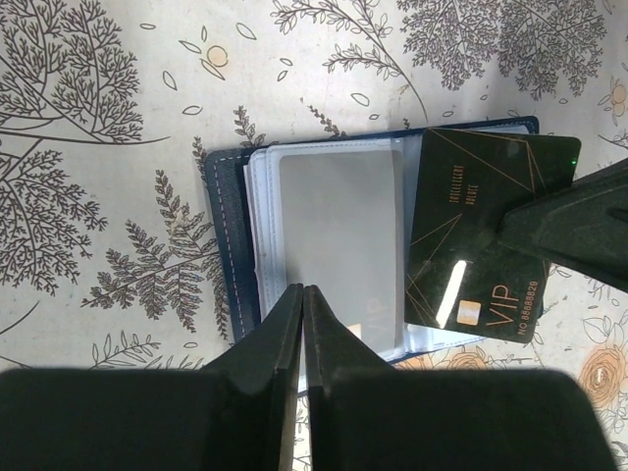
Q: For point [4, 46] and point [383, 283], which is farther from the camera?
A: Point [383, 283] lies farther out.
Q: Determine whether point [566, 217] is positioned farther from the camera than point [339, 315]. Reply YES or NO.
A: NO
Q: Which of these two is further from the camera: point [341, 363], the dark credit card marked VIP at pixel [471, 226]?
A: I think the dark credit card marked VIP at pixel [471, 226].
